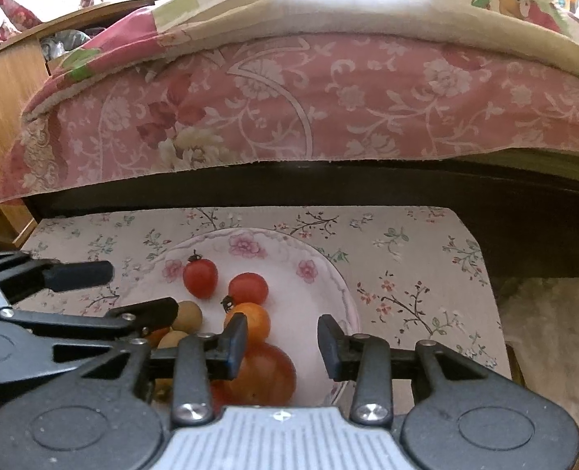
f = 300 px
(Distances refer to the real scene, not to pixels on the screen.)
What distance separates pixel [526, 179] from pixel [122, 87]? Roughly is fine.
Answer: 430 mm
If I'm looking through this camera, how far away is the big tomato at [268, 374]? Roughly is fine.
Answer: 153 mm
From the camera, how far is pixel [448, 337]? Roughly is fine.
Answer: 191 mm
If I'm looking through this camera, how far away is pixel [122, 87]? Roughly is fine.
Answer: 266 mm
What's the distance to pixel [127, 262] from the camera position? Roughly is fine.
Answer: 291 mm
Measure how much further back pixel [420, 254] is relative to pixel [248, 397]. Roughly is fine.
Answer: 96 mm
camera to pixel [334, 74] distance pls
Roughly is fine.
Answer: 232 mm
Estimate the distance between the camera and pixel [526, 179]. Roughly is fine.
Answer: 240 mm
